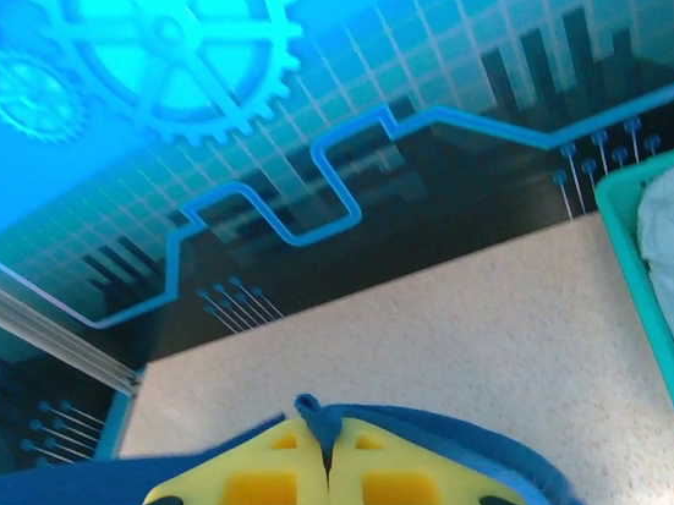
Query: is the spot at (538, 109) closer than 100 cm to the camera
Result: Yep
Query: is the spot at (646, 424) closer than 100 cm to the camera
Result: Yep
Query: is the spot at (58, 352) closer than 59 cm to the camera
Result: Nope
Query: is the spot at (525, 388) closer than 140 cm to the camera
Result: Yep
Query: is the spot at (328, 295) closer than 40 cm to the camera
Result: Nope
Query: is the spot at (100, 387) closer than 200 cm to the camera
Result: Yep
